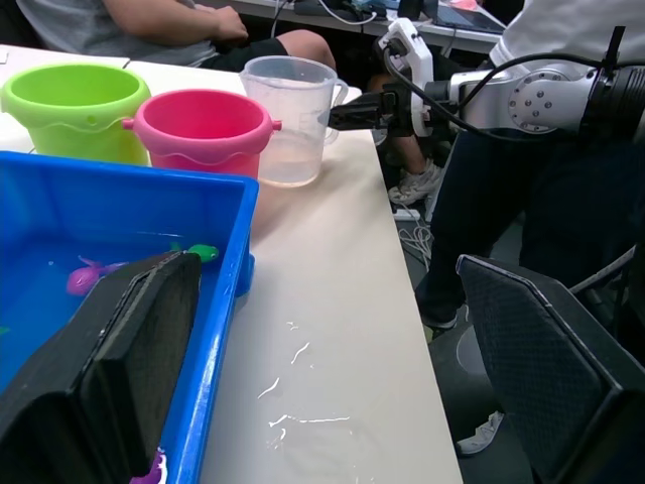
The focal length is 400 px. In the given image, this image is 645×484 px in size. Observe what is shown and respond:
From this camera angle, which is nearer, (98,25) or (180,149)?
(180,149)

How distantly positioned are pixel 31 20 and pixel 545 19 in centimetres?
99.5

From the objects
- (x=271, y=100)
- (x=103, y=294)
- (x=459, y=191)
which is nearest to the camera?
(x=103, y=294)

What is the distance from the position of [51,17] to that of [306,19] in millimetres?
639

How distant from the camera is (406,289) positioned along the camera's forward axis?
1.102ft

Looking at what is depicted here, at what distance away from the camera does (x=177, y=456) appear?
15.1 cm

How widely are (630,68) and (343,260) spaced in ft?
0.93

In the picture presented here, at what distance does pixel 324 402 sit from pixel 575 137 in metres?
0.32

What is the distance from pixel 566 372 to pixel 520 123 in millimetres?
368

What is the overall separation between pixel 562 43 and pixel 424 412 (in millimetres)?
511

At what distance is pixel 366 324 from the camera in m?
0.30

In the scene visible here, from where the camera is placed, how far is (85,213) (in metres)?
0.29

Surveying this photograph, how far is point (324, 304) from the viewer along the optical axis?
0.31m

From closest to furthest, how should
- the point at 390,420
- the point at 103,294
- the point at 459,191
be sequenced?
the point at 103,294
the point at 390,420
the point at 459,191

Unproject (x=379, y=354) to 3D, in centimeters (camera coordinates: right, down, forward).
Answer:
(4.2, 7.9, 28.1)

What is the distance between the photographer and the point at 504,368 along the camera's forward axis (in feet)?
0.26

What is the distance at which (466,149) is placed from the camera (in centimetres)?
75.0

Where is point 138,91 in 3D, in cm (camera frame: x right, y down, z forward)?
(-15.8, -13.2, 34.6)

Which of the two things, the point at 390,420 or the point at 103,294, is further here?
the point at 390,420

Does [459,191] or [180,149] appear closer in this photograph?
[180,149]

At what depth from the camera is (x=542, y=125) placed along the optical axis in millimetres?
362

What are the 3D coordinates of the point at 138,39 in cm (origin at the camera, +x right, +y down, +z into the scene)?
(-40.8, -45.7, 89.2)

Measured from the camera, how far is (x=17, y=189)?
0.28 meters
